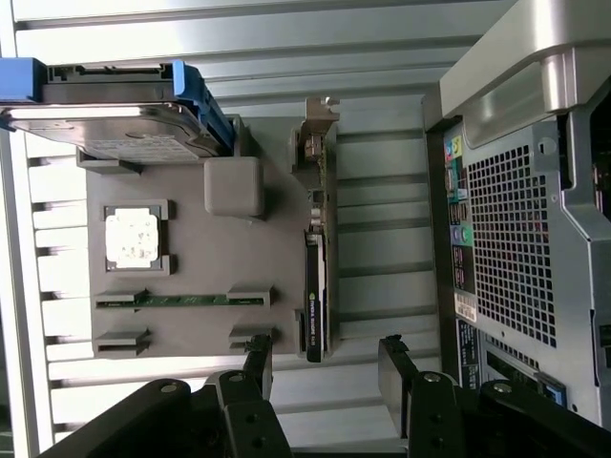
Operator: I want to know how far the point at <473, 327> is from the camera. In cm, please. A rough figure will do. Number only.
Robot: 32
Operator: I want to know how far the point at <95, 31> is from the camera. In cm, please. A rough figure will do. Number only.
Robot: 33
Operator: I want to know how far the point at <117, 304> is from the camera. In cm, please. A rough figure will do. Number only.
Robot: 30
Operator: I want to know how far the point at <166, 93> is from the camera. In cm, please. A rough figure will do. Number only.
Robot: 18
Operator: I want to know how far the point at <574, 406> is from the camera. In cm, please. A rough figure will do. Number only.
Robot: 19
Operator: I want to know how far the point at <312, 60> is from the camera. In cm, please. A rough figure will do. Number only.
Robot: 33
